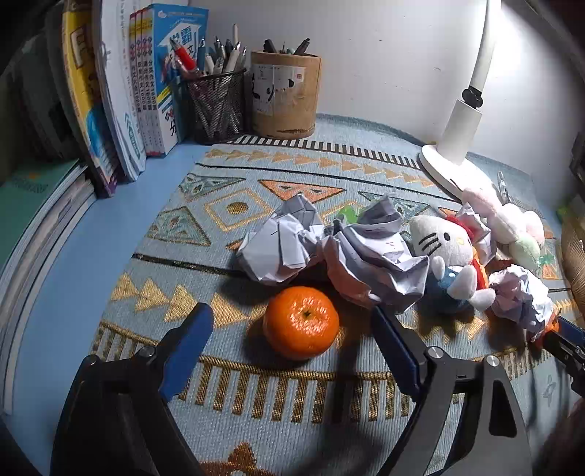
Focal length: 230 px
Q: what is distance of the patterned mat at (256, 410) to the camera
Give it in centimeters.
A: 9.5cm
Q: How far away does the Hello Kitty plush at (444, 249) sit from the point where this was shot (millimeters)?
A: 131mm
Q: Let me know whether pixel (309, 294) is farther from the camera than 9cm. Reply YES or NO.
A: YES
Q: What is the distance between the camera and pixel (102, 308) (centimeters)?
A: 12.0cm
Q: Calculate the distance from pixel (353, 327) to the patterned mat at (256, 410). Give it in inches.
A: 3.0in
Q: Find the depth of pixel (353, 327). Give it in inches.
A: 5.1in
